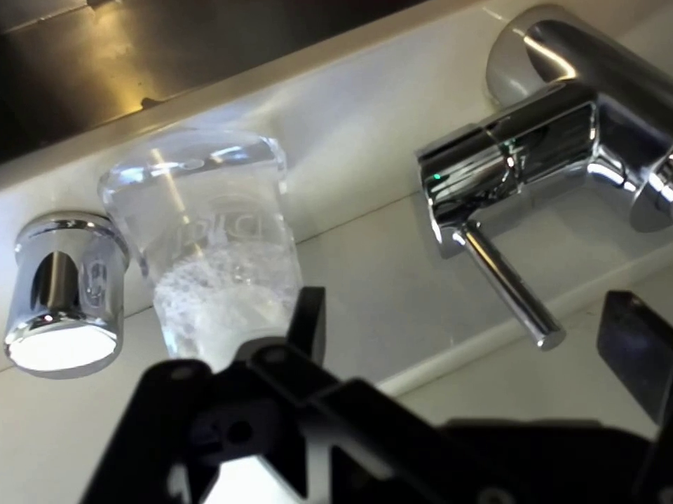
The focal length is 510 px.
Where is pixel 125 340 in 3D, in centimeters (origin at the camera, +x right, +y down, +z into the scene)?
(-11.1, 4.7, 27.8)

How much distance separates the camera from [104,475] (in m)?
0.083

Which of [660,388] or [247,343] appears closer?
[660,388]

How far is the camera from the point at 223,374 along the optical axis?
0.387 ft

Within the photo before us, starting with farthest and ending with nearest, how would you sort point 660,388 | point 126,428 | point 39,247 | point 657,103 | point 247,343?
point 39,247, point 657,103, point 247,343, point 660,388, point 126,428

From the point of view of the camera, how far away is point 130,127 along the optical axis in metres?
0.228

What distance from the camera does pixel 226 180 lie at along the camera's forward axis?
0.219 m

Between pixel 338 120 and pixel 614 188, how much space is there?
127mm

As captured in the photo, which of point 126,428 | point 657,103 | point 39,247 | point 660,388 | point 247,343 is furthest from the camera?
point 39,247

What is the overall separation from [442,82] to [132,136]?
0.484 feet

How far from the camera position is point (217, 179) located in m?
0.219

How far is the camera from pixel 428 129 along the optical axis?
0.273m

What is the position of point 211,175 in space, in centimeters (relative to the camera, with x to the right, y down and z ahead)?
(-5.3, -3.2, 22.1)

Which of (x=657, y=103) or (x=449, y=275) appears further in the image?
(x=449, y=275)

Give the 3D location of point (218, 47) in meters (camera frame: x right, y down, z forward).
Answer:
(-0.068, -0.118, 0.301)

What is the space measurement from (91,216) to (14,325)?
0.057 m

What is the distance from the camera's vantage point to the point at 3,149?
10.24 inches

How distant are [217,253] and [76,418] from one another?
0.447 feet

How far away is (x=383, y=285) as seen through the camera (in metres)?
0.269

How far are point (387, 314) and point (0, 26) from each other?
0.957 feet

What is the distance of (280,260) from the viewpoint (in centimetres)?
19.1

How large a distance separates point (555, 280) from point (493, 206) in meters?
0.070

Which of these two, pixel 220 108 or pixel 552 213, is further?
pixel 552 213
